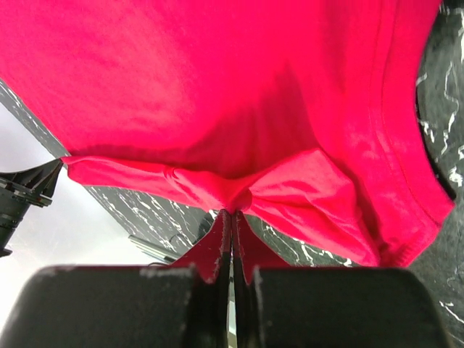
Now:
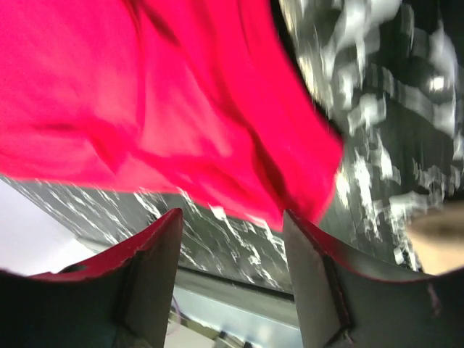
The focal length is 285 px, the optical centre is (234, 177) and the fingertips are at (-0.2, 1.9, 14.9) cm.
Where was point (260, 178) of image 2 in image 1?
[357, 222]
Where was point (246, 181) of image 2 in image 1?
[341, 222]
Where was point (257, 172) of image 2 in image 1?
[356, 217]
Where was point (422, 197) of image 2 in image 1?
out of view
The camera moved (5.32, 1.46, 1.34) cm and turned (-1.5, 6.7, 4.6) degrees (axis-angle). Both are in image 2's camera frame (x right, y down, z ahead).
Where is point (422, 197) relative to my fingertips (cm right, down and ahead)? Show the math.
Match in image 1: out of view, so can't triangulate
Depth by eye: about 17.5 cm
Right of the camera: about 11.7 cm
Down from the camera: about 1.3 cm
Offset = (right, down, depth) - fingertips = (11.7, 1.3, 17.5) - (-0.2, 1.9, 14.9) = (11.9, -0.6, 2.6) cm
Between the fingers? no
